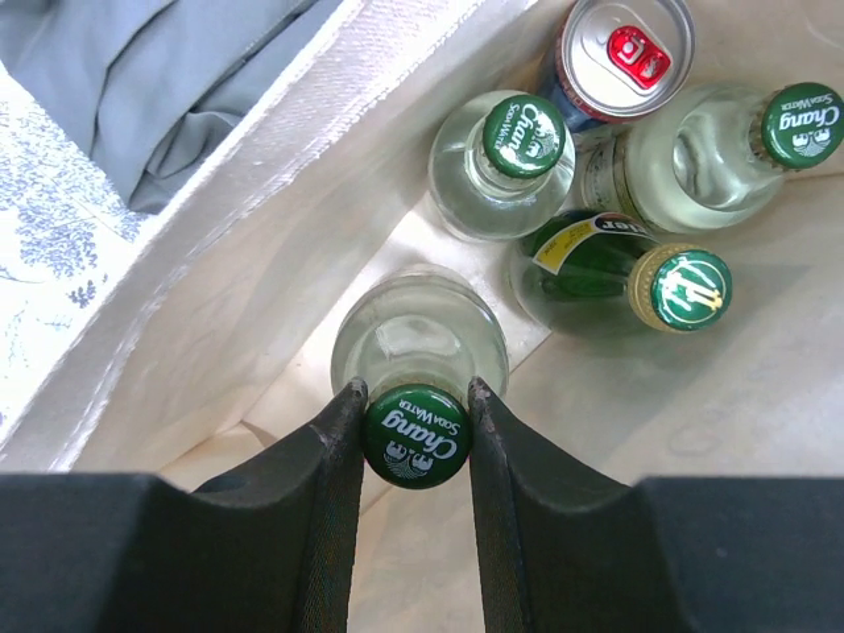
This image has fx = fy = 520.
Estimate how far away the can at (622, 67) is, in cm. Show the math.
Actual size ≈ 5.6 cm
Opposite edges: (542, 67), (690, 67)
Apparent size = 690 - 542 = 148 px
Depth = focal length * actual size / apparent size = 520 * 5.6 / 148 = 19.7 cm
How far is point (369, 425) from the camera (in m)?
0.11
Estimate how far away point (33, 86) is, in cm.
31.5
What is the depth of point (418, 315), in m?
0.16
